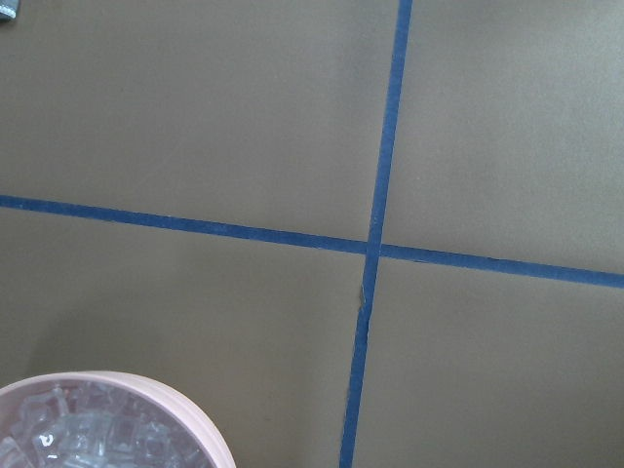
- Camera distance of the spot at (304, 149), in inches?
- Roughly 14.0 inches.
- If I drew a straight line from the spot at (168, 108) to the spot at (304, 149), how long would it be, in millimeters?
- Roughly 117 millimeters.
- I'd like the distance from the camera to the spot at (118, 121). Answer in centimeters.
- Roughly 36.9 centimeters.
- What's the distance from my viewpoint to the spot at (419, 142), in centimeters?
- Roughly 34.8 centimeters.
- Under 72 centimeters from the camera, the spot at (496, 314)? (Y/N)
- Y.
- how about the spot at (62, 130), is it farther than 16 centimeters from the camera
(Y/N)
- Y.
